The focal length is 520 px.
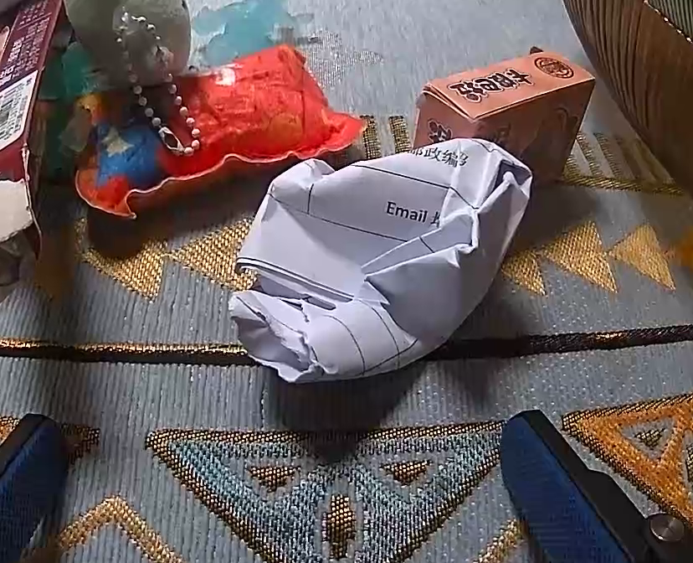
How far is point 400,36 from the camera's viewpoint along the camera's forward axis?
0.675 feet

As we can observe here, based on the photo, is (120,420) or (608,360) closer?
(120,420)

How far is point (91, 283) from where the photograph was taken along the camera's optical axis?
0.420ft

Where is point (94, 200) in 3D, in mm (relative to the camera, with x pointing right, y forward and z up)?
(-66, 124, 21)

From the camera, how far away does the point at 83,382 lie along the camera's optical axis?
113 millimetres

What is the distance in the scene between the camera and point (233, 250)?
13.8 centimetres

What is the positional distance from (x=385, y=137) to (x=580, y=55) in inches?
5.10

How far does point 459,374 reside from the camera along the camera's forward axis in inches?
4.92

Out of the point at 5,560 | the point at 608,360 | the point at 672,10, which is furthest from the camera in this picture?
the point at 672,10

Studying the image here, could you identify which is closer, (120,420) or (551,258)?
(120,420)

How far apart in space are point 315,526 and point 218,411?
0.113ft

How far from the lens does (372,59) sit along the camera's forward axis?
19.4 cm

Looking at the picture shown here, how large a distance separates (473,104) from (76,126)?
11.3cm

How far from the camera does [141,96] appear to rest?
0.126m

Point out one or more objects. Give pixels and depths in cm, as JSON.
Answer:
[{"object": "dark red box", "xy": [7, 121], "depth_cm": 8.8}, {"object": "green plush", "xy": [124, 12], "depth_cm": 10.9}, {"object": "crumpled white paper", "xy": [383, 264], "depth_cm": 11.8}, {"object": "red snack bag", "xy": [241, 130], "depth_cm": 13.7}, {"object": "orange carton", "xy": [509, 105], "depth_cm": 11.8}]

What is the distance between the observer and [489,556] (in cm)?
10.1

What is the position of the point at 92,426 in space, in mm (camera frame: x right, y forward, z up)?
(-59, 108, -35)

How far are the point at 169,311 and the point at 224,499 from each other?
50mm
